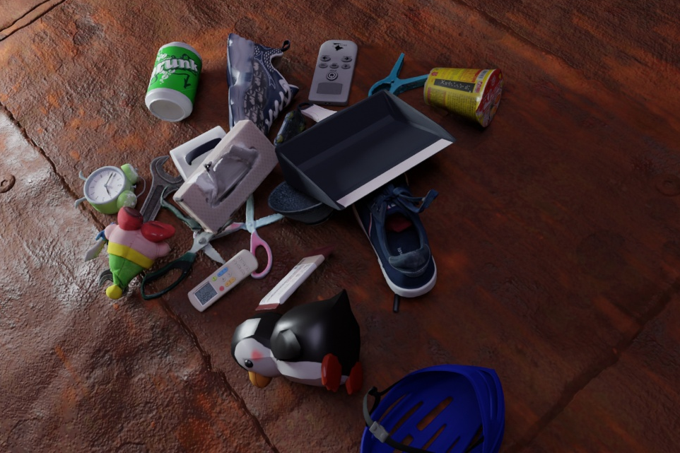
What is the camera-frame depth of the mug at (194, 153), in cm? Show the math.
Opposite edges: (173, 162), (226, 133)
True size parallel to the image plane: about 10.4 cm
Apparent size = sqrt((226 - 173)^2 + (162 - 133)^2) = 60 px
Focal length: about 650 px
Depth = focal length * true size / apparent size = 650 * 10.4 / 60 = 112.7 cm
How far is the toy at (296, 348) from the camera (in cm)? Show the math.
Opposite edges: (231, 342), (360, 342)
True size parallel to the image plane: about 18.5 cm
Apparent size = 360 - 231 = 129 px
Depth = focal length * true size / apparent size = 650 * 18.5 / 129 = 93.2 cm
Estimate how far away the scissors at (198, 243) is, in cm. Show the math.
Opposite edges: (171, 205), (144, 299)
True size parallel to the image plane: about 16.5 cm
Apparent size = sqrt((171 - 144)^2 + (299 - 205)^2) = 98 px
Depth = focal length * true size / apparent size = 650 * 16.5 / 98 = 109.4 cm
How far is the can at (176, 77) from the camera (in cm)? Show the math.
Opposite edges: (184, 43), (164, 120)
True size parallel to the image plane: about 15.4 cm
Apparent size = sqrt((184 - 164)^2 + (120 - 43)^2) = 80 px
Depth = focal length * true size / apparent size = 650 * 15.4 / 80 = 125.1 cm
